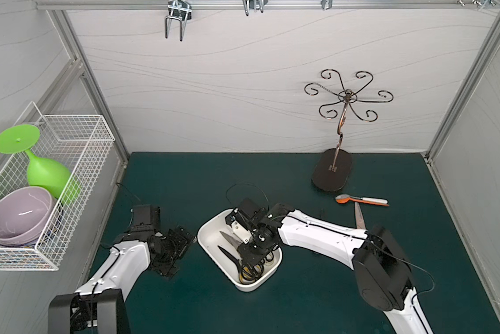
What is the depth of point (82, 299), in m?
0.468
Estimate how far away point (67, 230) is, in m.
0.632
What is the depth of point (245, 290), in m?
0.893
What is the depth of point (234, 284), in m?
0.858
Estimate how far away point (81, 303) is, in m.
0.469
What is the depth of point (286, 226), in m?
0.664
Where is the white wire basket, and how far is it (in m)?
(43, 182), 0.647 m
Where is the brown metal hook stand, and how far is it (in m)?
(326, 176), 1.171 m
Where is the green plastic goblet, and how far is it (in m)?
(59, 180), 0.642 m
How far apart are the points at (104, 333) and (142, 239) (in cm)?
22.6
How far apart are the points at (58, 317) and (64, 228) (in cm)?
23.8
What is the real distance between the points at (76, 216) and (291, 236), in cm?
44.4
